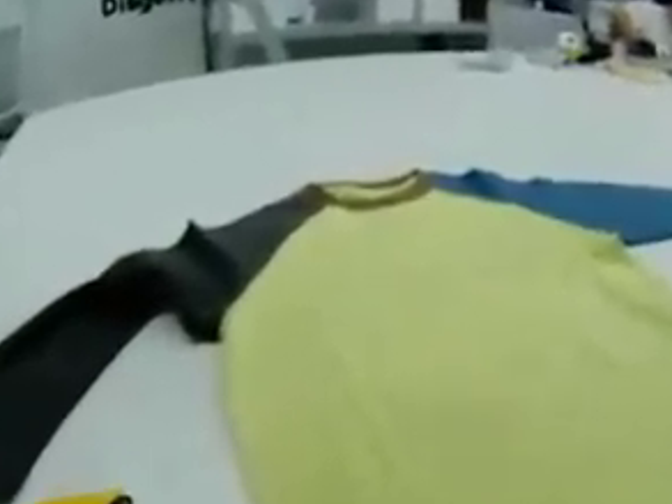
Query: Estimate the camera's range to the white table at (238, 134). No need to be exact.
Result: 67 centimeters
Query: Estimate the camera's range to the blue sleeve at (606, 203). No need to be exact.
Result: 47 centimeters
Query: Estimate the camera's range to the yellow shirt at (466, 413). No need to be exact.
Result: 26 centimeters
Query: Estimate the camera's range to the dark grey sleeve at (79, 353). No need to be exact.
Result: 30 centimeters
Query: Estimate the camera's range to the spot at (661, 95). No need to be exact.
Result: 101 centimeters
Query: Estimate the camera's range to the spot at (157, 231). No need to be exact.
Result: 44 centimeters
